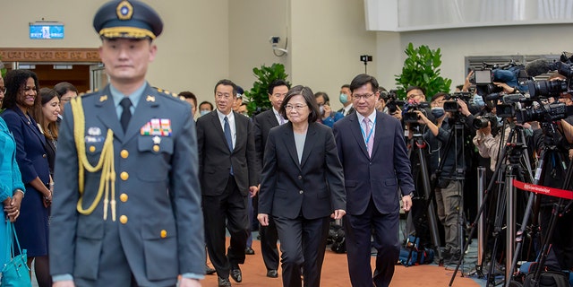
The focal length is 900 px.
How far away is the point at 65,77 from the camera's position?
61.1 ft

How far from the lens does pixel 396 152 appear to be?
7680 millimetres

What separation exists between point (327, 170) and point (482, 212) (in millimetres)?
1652

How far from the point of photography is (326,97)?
45.6 ft

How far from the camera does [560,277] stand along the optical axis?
672cm

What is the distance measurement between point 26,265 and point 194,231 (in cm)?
239

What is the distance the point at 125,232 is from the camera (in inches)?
144

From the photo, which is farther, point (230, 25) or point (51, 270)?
point (230, 25)

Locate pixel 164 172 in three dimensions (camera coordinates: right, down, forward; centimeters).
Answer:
(-51, 12, 372)

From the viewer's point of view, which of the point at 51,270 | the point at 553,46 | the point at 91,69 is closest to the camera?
the point at 51,270

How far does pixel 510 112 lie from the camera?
7227mm

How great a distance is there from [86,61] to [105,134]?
1374 centimetres

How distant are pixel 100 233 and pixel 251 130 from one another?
5.53 meters

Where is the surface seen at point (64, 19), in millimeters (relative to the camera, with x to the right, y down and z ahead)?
(-4183, -2331, 16891)

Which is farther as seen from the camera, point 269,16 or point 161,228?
point 269,16

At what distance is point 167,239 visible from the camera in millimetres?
3707

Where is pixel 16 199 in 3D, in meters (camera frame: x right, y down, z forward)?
(-1.81, 0.38, 6.03)

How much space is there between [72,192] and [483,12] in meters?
12.3

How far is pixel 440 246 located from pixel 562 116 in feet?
13.5

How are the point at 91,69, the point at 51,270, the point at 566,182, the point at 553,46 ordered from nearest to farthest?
the point at 51,270
the point at 566,182
the point at 553,46
the point at 91,69

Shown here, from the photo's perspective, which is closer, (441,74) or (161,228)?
(161,228)

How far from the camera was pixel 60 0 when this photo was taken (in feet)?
55.3

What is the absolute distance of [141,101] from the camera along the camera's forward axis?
12.4 ft
